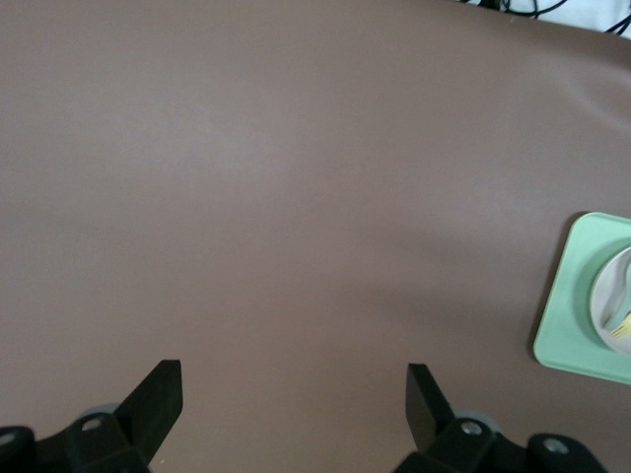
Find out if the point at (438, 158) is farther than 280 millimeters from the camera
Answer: yes
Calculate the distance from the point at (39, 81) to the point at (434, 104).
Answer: roughly 612 millimeters
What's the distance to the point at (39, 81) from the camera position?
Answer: roughly 586 millimeters
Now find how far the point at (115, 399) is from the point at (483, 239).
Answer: roughly 679 millimeters
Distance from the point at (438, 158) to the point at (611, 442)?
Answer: roughly 587 millimeters
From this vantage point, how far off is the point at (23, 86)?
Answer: roughly 587 millimeters
